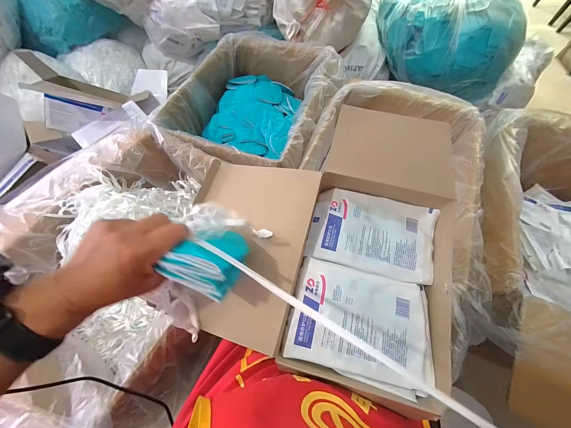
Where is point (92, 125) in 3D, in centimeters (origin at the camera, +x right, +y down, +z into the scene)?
(-75.9, -35.0, 95.3)

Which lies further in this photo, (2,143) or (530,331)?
(2,143)

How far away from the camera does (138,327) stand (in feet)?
1.787

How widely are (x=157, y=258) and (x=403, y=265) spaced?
328mm

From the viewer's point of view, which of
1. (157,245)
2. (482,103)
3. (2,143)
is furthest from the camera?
(482,103)

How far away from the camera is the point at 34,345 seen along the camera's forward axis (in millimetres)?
209

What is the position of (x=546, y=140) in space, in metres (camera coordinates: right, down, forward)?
(0.764, -0.214, 0.709)

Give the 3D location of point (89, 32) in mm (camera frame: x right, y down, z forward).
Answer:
(-1048, -971, 1291)

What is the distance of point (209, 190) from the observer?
41.3 cm

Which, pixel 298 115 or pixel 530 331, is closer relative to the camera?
pixel 530 331

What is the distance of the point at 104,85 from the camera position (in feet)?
4.281

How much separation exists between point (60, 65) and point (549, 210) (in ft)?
6.986

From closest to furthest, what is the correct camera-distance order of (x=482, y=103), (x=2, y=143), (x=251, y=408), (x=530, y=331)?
(x=251, y=408) < (x=530, y=331) < (x=2, y=143) < (x=482, y=103)

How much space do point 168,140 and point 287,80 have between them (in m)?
0.642

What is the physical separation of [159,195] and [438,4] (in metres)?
1.407

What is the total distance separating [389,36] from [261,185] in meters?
1.273

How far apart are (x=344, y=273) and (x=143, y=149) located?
632mm

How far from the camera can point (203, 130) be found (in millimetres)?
940

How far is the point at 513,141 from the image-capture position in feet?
2.202

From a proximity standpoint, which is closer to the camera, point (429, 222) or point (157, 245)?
point (157, 245)

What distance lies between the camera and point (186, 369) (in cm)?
51.7

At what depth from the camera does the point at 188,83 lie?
81.4cm

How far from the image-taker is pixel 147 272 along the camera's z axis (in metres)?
0.239
